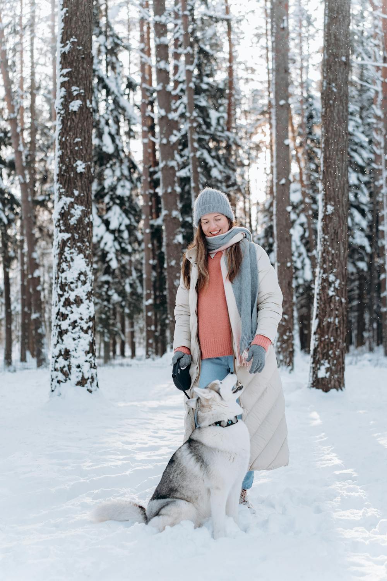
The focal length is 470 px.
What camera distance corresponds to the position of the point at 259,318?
3.60 meters

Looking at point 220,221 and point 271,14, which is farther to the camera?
point 271,14

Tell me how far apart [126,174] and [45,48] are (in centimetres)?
541

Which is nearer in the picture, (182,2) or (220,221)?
(220,221)

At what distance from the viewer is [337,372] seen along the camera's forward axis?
8258 millimetres

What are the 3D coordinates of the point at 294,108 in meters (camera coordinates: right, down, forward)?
(4.61, -8.30, 21.61)

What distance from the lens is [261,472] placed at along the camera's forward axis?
4781 millimetres

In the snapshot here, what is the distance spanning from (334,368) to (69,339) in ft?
14.8

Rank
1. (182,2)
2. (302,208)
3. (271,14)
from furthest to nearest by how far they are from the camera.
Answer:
(302,208) > (182,2) > (271,14)

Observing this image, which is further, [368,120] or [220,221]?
[368,120]

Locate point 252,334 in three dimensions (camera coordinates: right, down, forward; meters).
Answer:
(0.44, 0.33, 3.57)

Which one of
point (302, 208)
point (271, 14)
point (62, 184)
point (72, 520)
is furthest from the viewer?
point (302, 208)

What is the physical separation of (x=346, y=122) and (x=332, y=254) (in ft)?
7.89

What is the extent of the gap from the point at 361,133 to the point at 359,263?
6.06 meters

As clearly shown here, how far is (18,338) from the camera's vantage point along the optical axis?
42.1m

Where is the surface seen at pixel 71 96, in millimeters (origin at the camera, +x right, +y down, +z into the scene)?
(-1934, -3084, 7512)

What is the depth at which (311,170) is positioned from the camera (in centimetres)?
2198

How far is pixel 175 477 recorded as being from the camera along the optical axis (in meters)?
3.24

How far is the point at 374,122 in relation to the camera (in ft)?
69.3

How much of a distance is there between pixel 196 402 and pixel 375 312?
2394cm

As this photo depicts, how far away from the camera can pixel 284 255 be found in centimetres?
1232

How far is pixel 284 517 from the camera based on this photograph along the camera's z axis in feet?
11.4

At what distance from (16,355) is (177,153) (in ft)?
78.0
